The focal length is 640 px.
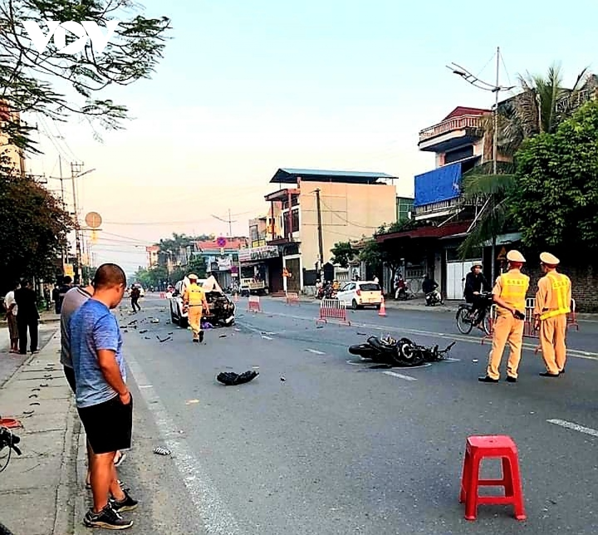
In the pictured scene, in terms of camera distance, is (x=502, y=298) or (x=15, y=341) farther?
(x=15, y=341)

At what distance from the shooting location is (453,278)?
36.3 meters

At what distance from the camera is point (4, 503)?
4.81m

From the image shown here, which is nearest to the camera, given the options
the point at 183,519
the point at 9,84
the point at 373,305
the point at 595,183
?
the point at 183,519

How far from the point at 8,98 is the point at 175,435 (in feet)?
17.2

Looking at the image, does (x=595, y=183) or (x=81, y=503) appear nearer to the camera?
(x=81, y=503)

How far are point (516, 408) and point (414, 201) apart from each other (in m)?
32.5

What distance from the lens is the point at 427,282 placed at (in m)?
35.3

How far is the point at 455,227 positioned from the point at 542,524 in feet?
100

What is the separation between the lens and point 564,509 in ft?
14.5

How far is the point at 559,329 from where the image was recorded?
369 inches

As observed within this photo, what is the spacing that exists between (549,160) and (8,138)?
18158 millimetres

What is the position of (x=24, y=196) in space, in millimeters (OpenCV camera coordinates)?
(-13113, -3400, 30500)

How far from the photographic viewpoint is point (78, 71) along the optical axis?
895cm

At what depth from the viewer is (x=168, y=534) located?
14.1 ft

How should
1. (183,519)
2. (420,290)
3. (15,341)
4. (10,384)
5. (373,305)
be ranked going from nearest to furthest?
(183,519) → (10,384) → (15,341) → (373,305) → (420,290)

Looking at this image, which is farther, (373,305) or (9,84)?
(373,305)

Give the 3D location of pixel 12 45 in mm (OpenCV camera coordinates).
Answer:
(-3793, -2939, 8453)

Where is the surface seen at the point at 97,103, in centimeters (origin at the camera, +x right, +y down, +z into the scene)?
(-296, -241, 940)

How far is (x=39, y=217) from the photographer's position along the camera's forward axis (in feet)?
102

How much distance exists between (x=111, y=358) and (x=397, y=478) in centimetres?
253

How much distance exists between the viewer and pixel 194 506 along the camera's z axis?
482cm

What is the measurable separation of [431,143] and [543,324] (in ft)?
96.2
